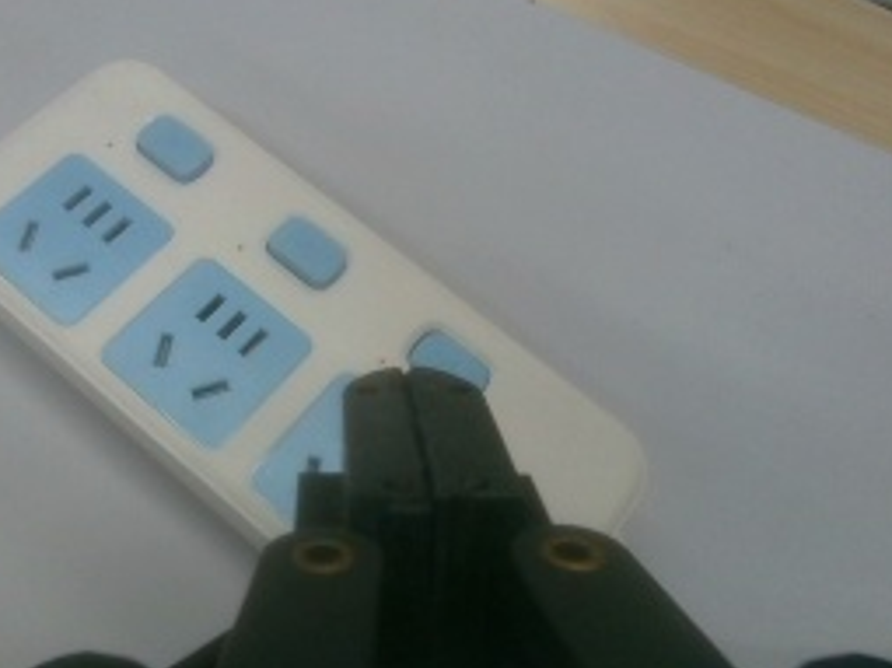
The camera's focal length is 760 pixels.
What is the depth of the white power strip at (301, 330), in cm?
17.6
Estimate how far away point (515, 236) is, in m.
0.219
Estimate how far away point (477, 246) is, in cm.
21.6
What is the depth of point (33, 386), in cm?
18.9
